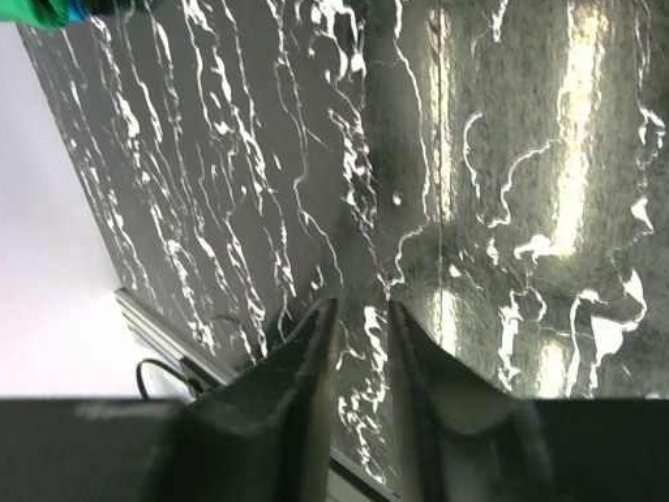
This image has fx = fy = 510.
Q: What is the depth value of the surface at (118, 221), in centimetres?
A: 65.8 cm
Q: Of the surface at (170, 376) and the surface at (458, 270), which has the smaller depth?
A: The surface at (458, 270)
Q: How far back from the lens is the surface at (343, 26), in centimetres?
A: 24.8 cm
